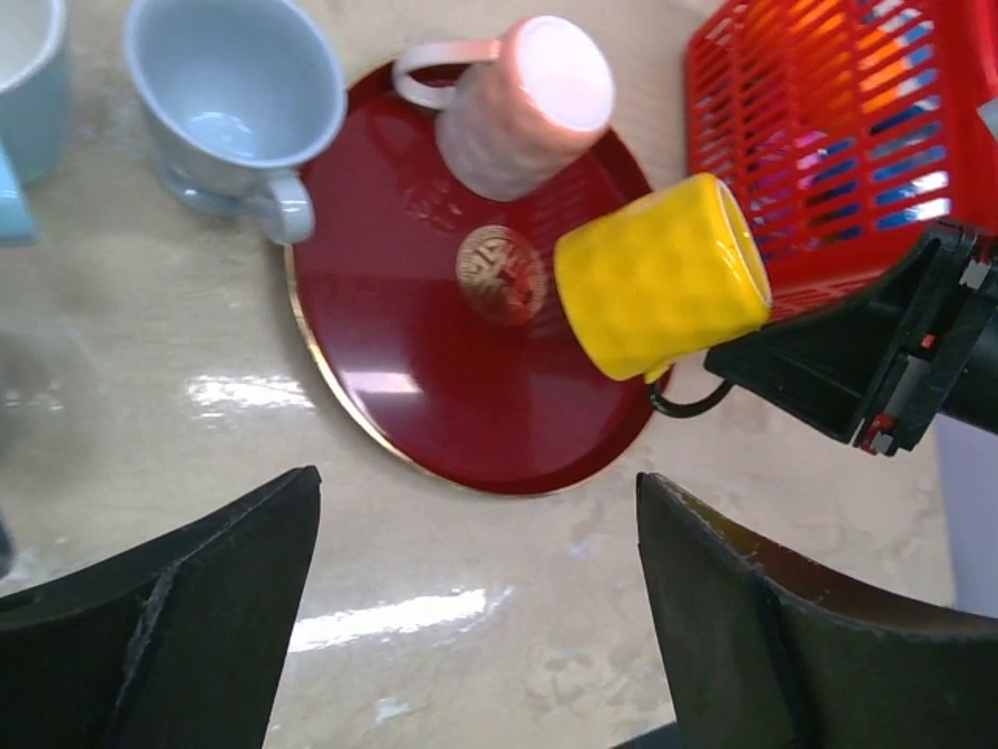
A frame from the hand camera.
Suppose both were swapped for identical balls at the same spots. Which ball would appear tinier, the pale mug at x=532, y=105 or the light blue mug at x=28, y=125?
the pale mug
If a lamp at the camera lit two equally pale objects, which would get less light, the pale mug at x=532, y=105 or the light blue mug at x=28, y=125?
the pale mug
If the arm adds an item to the left end of the row formed by the light blue mug at x=28, y=125 and the yellow mug at x=660, y=280, which one does it go next to, the yellow mug at x=660, y=280 or the light blue mug at x=28, y=125?
the light blue mug
If the light blue mug at x=28, y=125 and the pale mug at x=532, y=105 were packed in a box in reverse order from how the photo shows them, which side would the pale mug at x=532, y=105 be on, left or right?
left
